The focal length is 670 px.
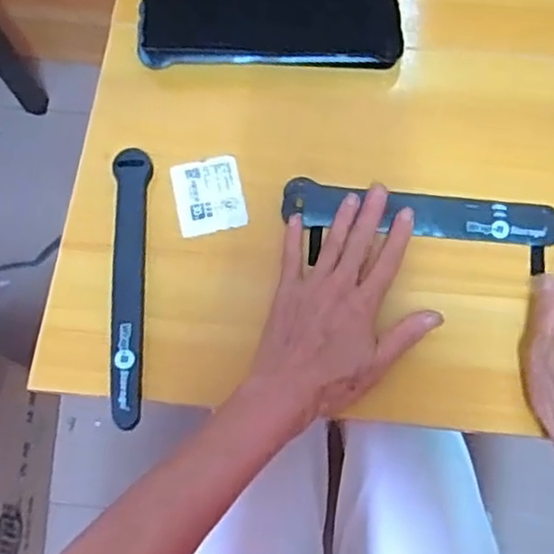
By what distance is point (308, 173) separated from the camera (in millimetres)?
500

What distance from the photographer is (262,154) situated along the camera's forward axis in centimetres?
51.0

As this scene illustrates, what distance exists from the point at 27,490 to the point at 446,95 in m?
0.712

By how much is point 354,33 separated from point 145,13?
0.540 feet

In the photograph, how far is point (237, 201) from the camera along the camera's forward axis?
1.648 ft

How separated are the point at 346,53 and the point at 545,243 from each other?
213mm

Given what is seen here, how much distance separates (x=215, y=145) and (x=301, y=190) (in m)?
0.076

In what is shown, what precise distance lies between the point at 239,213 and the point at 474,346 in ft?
0.643

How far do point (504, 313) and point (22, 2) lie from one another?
1.030 metres

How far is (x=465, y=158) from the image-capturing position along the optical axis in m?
0.499

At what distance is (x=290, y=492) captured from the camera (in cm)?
54.7

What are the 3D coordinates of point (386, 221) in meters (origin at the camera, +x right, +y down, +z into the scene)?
(0.080, -0.040, 0.474)

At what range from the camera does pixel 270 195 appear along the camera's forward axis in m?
0.499

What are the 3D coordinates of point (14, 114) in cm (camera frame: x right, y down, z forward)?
(-42.1, -26.4, 112.1)

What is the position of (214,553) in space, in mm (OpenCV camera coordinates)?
(-45, 206, 503)

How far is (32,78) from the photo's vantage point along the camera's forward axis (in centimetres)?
108.1

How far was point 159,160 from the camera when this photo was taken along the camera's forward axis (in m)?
0.513

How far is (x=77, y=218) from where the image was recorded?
1.655 feet
